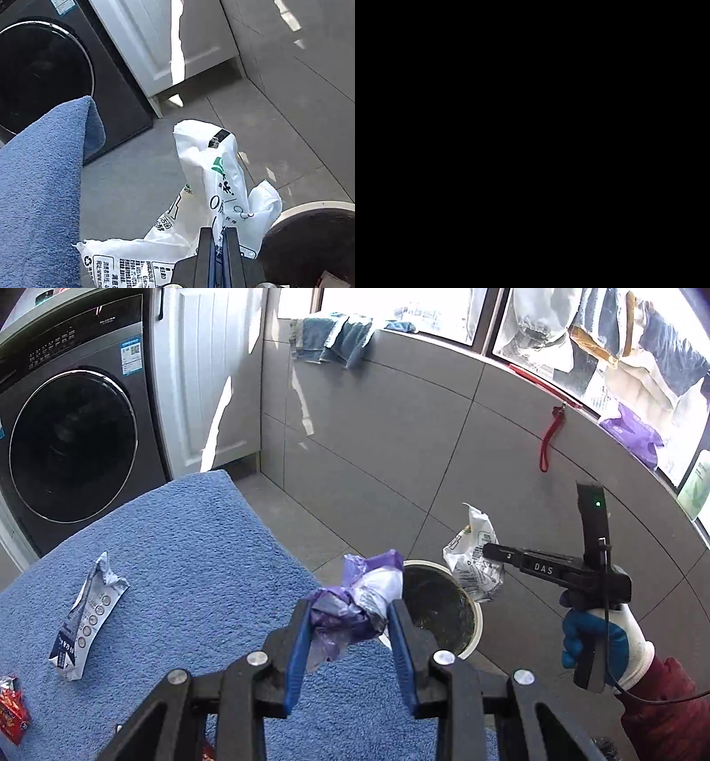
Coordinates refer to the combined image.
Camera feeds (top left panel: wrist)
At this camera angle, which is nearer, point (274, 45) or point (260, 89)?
point (274, 45)

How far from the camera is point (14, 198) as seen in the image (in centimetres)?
32.0

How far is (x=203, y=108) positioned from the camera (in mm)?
1110

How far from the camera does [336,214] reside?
337mm

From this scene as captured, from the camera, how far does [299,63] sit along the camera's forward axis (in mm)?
553

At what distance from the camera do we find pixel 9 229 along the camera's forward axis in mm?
280

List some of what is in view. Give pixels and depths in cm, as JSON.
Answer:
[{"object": "white bag", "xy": [221, 185], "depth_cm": 12.1}]

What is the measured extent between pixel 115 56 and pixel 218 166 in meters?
0.952

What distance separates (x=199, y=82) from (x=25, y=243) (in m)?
1.107

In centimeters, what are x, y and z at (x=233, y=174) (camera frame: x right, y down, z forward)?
(2.5, 1.4, 12.3)

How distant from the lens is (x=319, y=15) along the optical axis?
37.3 centimetres

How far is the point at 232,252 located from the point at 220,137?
5.5 centimetres

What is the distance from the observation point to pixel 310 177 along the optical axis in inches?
26.90

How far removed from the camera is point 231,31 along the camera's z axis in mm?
1005

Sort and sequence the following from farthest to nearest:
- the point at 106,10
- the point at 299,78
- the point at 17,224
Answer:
1. the point at 106,10
2. the point at 299,78
3. the point at 17,224

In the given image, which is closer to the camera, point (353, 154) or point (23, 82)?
point (353, 154)

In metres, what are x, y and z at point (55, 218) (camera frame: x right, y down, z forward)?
(-0.127, 0.073, 0.260)

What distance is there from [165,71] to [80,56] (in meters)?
0.335
